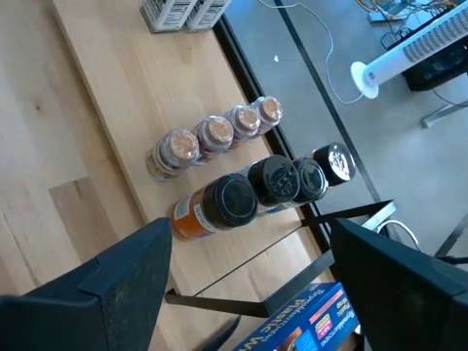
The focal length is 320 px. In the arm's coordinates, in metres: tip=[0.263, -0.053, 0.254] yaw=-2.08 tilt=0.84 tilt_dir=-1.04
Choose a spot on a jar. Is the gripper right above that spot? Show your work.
Jar: at (218, 209)
Going straight down, the gripper lands at: (106, 268)
Gap right in the image ≈ 0.053 m
Gap up in the image ≈ 0.040 m
Image right, in the arm's axes = (cos(yaw), sin(yaw)) = (cos(-2.08), sin(-2.08)) = (-0.487, -0.873)
Image up, in the arm's axes = (-sin(yaw), cos(yaw)) = (0.873, -0.487)
Move = gap right × image right + gap up × image up = 0.053 × (-0.487, -0.873) + 0.040 × (0.873, -0.487) = (0.009, -0.066) m
Goal = tip + move = (0.263, -0.053) + (0.009, -0.066) = (0.272, -0.119) m
Length of the move = √(0.009² + (-0.066)²) = 0.067 m
Lined up (within 0.02 m)? 0.067 ≥ 0.02, so no
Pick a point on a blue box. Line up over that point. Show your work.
Blue box: at (313, 323)
Going straight down, the gripper lands at: (106, 268)
Gap right in the image ≈ 0.235 m
Gap up in the image ≈ -0.056 m
Image right, in the arm's axes = (cos(yaw), sin(yaw)) = (cos(-2.08), sin(-2.08)) = (-0.487, -0.873)
Image up, in the arm's axes = (-sin(yaw), cos(yaw)) = (0.873, -0.487)
Move = gap right × image right + gap up × image up = 0.235 × (-0.487, -0.873) + (-0.056) × (0.873, -0.487) = (-0.163, -0.178) m
Goal = tip + move = (0.263, -0.053) + (-0.163, -0.178) = (0.100, -0.231) m
Length of the move = √((-0.163)² + (-0.178)²) = 0.241 m
Lined up to begin with (within 0.02 m)? 0.241 ≥ 0.02, so no
